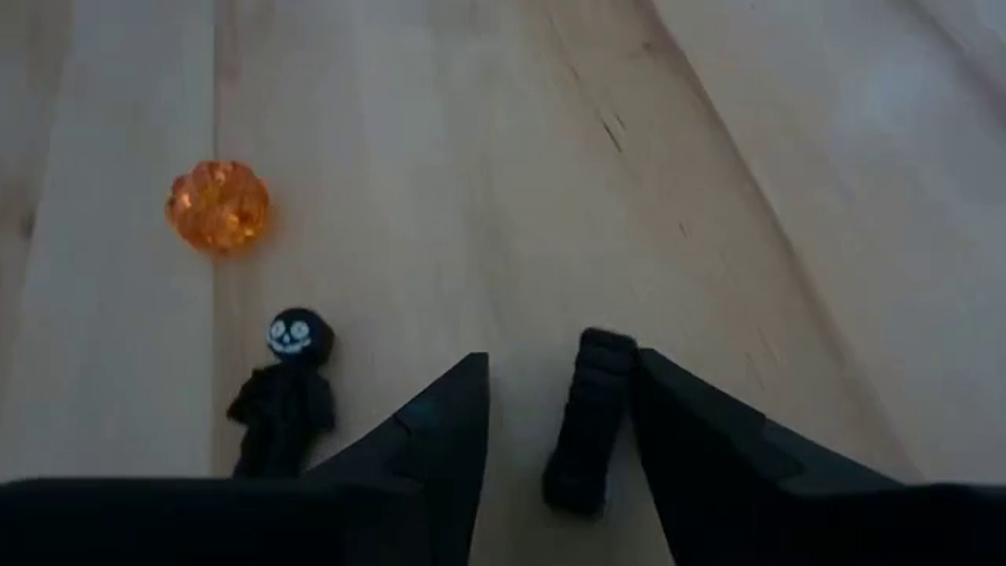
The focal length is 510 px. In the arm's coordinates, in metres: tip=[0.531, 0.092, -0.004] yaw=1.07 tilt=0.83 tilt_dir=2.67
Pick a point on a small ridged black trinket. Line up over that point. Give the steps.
Small ridged black trinket: pixel (593, 417)
Going straight down, the gripper lands at: (554, 376)
Offset right in the picture ≈ 0.007 m
Offset up in the picture ≈ -0.010 m
Picture right, in the arm's axes = (cos(yaw), sin(yaw)) = (cos(1.07), sin(1.07)) = (0.480, 0.877)
Picture up, in the arm's axes = (-sin(yaw), cos(yaw)) = (-0.877, 0.480)
Move = offset right · picture right + offset up · picture up = 0.007 · (0.480, 0.877) + (-0.010) · (-0.877, 0.480) = (0.012, 0.001) m
Target = tip + move = (0.531, 0.092) + (0.012, 0.001) = (0.543, 0.093) m
Length of the move = √(0.012² + 0.001²) = 0.012 m
Lined up before moving (within 0.02 m)? 0.012 < 0.02, so yes
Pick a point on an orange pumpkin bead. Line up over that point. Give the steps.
Orange pumpkin bead: pixel (219, 205)
Going straight down, the gripper lands at: (554, 376)
Offset right in the picture ≈ -0.077 m
Offset up in the picture ≈ 0.039 m
Picture right, in the arm's axes = (cos(yaw), sin(yaw)) = (cos(1.07), sin(1.07)) = (0.480, 0.877)
Picture up, in the arm's axes = (-sin(yaw), cos(yaw)) = (-0.877, 0.480)
Move = offset right · picture right + offset up · picture up = -0.077 · (0.480, 0.877) + 0.039 · (-0.877, 0.480) = (-0.071, -0.049) m
Target = tip + move = (0.531, 0.092) + (-0.071, -0.049) = (0.460, 0.043) m
Length of the move = √((-0.071)² + (-0.049)²) = 0.086 m
Lined up before moving (within 0.02 m)? 0.086 ≥ 0.02, so no
